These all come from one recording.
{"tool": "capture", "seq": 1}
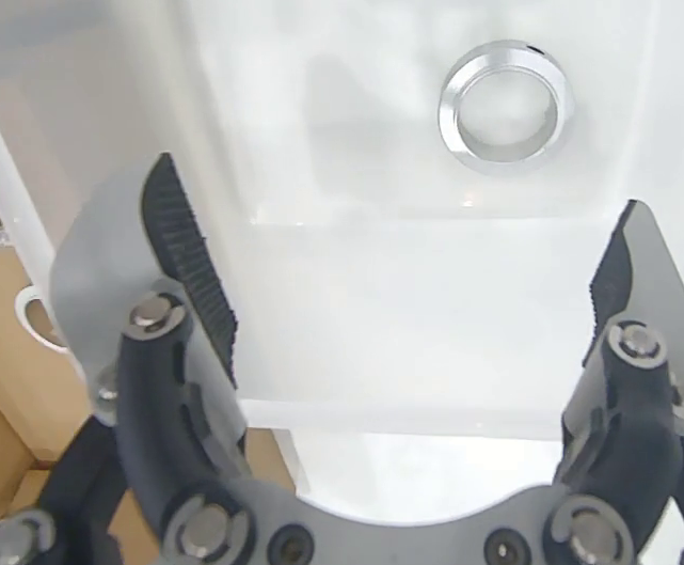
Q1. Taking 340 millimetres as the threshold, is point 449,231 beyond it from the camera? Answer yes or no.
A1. no

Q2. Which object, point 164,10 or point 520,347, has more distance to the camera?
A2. point 520,347

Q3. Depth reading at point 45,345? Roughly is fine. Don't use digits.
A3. three hundred twenty-eight millimetres

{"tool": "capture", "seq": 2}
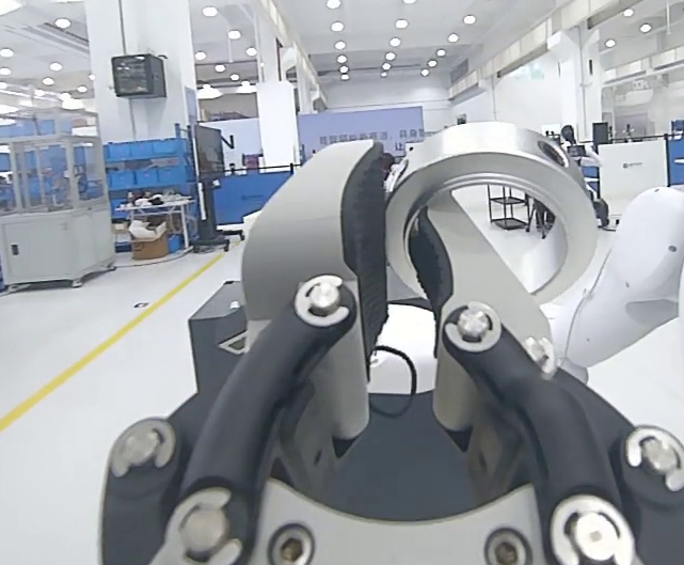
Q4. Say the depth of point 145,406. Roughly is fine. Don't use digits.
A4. three thousand eighty-nine millimetres

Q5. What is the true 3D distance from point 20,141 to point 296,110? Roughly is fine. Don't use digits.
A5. three thousand eight hundred fifty-seven millimetres

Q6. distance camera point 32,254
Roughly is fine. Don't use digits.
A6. six thousand ninety-nine millimetres

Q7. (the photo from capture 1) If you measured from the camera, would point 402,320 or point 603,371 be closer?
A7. point 603,371

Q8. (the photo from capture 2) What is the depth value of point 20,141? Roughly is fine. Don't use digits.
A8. six thousand sixty-five millimetres

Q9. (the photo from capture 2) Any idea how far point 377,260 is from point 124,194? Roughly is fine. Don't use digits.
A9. seven thousand eight hundred sixty-three millimetres

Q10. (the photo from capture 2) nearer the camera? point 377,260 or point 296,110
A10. point 377,260

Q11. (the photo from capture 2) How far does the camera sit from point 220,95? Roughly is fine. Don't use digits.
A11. eight thousand thirty-four millimetres

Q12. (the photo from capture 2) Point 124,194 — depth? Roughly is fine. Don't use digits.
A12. seven thousand two hundred seventy-four millimetres

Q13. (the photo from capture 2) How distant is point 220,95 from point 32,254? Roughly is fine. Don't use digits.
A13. three thousand six hundred twenty-five millimetres

